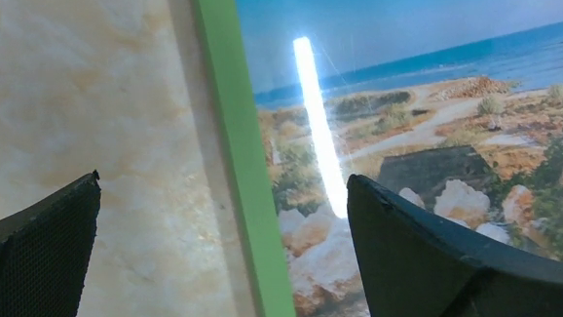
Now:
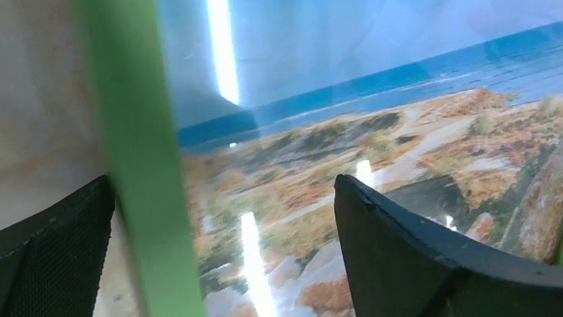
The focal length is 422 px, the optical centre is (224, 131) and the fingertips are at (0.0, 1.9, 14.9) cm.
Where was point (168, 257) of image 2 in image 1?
[253, 181]
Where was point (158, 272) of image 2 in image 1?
[248, 190]
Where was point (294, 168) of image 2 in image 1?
[333, 125]
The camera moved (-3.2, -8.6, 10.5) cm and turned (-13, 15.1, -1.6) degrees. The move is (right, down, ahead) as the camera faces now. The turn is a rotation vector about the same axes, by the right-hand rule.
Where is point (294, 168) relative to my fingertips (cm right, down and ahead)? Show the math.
Match in image 1: (333, 125)
Lens distortion: small
Without the rotation = (333, 125) rotated by (13, -15.1, 1.6) degrees = (222, 30)
Disparity in y = 30 - 168 = -138 px
Pixels from centre = 30 - 131 = -101 px
Depth = (focal length × move down - pixels from centre × move ahead) / disparity = (422 × (-8.6) - (-101) × 10.5) / (-138) = (-3629.2 - (-1060.5)) / (-138) = -2568.7 / (-138) = 18.6 cm
Right of the camera = (x - centre x) × depth / focal length = (294 - 224) × 18.6 / 422 = 3.1 cm
Down from the camera = (y - centre y) × depth / focal length = (168 - 131) × 18.6 / 422 = 1.6 cm
Offset = (right, down, depth) - fingertips = (3.1, 1.6, 18.6) - (0.0, 1.9, 14.9) = (3.1, -0.3, 3.7) cm
Would the fingertips close on that exact spot? no
